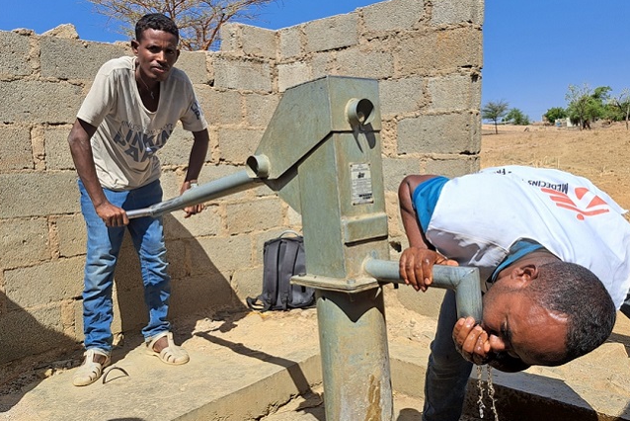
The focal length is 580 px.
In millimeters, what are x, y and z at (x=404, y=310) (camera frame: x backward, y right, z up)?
(-4589, 719, -806)

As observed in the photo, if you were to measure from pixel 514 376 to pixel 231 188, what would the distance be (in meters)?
1.85

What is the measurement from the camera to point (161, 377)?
3.27 meters

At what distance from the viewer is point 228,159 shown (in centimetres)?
480

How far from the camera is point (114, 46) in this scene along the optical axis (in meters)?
4.11

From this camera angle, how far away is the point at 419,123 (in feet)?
14.5

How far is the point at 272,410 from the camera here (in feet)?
10.5

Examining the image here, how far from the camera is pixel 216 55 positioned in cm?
467

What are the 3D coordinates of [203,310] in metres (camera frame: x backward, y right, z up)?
(-4.63, -0.89, -0.80)

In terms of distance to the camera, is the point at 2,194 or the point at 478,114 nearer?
the point at 2,194

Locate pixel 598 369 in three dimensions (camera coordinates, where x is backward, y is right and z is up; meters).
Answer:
(-3.38, 1.71, -0.95)

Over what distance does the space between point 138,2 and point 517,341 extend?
13.9 metres

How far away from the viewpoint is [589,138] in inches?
802

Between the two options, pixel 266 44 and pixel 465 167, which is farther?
pixel 266 44

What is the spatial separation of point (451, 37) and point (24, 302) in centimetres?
338

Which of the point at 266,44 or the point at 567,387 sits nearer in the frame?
the point at 567,387

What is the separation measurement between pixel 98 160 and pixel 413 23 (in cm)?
248

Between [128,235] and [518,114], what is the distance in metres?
49.6

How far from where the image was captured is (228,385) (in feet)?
10.0

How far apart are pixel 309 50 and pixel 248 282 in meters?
2.06

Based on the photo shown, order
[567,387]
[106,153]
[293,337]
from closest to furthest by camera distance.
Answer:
[567,387]
[106,153]
[293,337]

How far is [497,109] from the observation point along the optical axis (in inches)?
1704

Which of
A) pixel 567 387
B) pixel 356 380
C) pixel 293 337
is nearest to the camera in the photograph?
pixel 356 380
